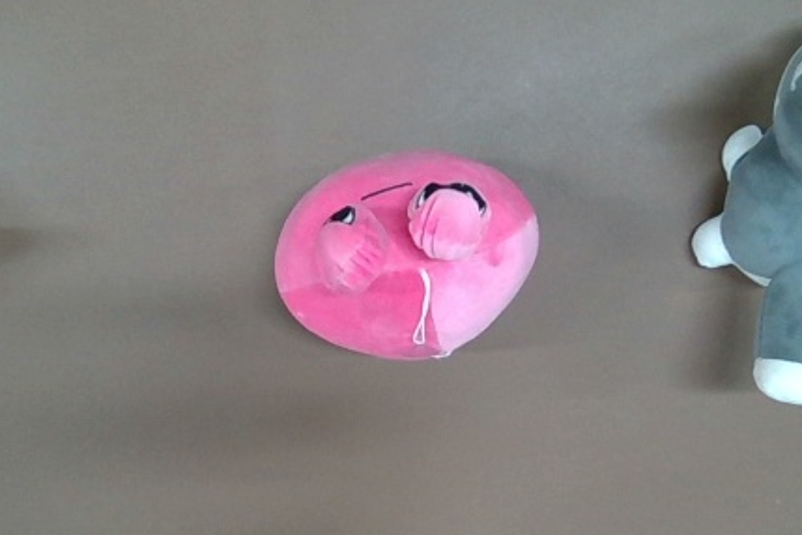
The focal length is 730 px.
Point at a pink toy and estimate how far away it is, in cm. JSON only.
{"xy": [406, 249], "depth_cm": 44.8}
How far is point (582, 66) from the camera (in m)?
0.558
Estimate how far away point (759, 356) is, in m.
0.514
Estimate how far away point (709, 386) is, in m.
0.614
